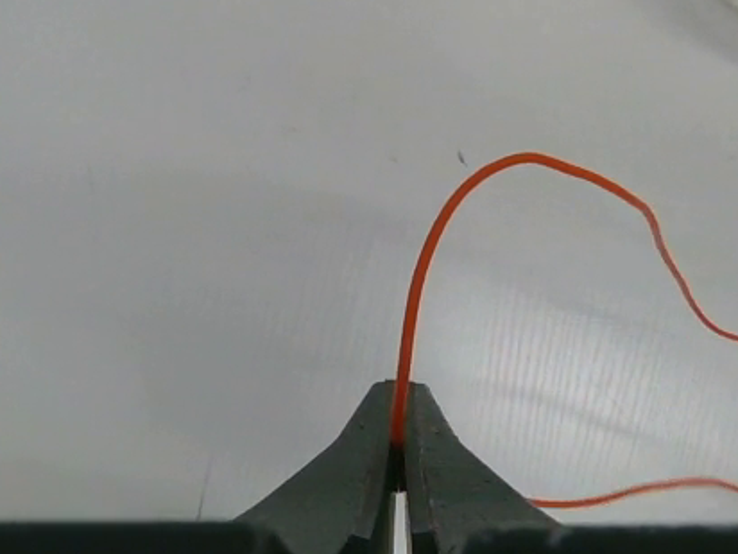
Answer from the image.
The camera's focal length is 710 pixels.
Question: Work out how far pixel (194, 173) is from pixel (663, 321). Measure in cm. Answer in JSON.
Answer: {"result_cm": 24.3}

Question: Camera-to-pixel (194, 173) range? Measure in cm. Answer in JSON.
Answer: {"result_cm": 35.7}

Question: Pixel (335, 9) from pixel (514, 121), distance? Measure in cm. Answer in JSON.
Answer: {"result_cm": 10.5}

Question: Need depth of pixel (335, 9) from the camera. Measure in cm. Answer in JSON.
Answer: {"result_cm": 35.9}

Question: Estimate, in the real 3D scene, the distance from pixel (120, 228) to pixel (106, 129). Measure in cm. Answer in JSON.
Answer: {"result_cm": 5.0}

Question: how far away is pixel (663, 321) from the camera in this shot
Measure in cm. Answer in JSON.
Answer: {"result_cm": 33.7}

